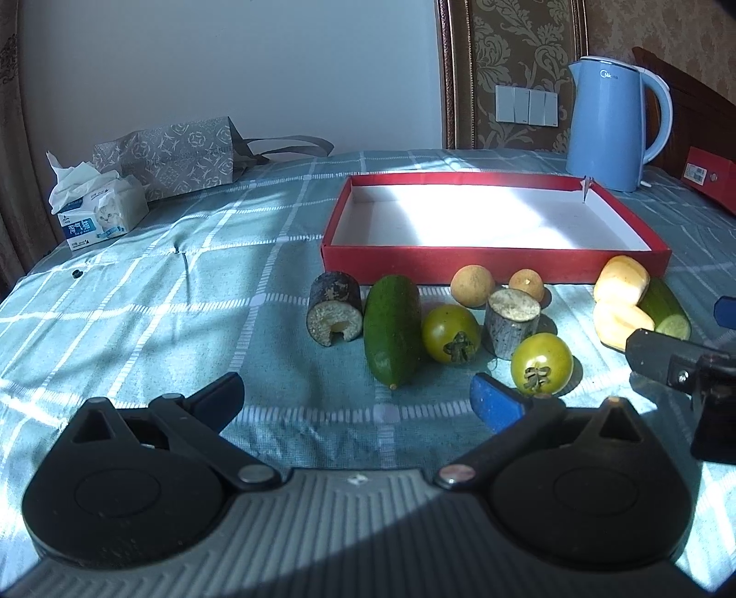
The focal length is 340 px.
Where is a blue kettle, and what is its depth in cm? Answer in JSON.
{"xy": [606, 148], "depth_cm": 42.2}
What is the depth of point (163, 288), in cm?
28.4
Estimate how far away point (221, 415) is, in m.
0.111
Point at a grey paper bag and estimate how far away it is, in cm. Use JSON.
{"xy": [203, 154], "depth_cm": 50.2}
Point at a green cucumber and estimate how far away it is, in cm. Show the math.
Position in the image: (392, 318)
Edge pixels: (363, 333), (421, 330)
Size in the image = √((421 - 363)² + (333 - 330)²) = 58 px
Actual size ≈ 3.1 cm
Distance from the camera = focal length × actual size / size in the image = 340 × 3.1 / 58 = 18.2 cm
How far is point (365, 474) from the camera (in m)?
0.060
